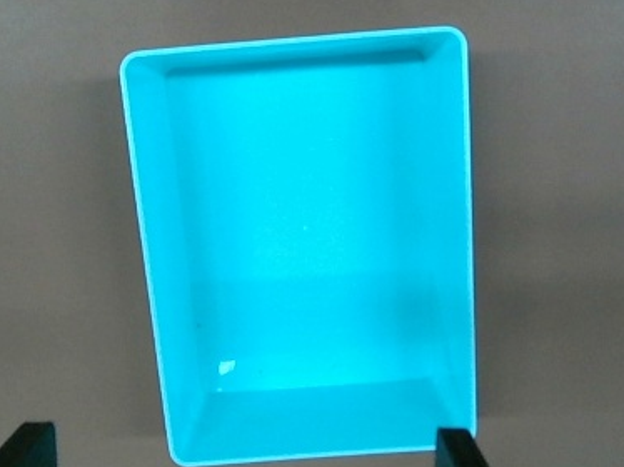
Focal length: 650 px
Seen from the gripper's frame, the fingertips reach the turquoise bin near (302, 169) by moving 22 millimetres to the right, 46 millimetres up and 395 millimetres forward.
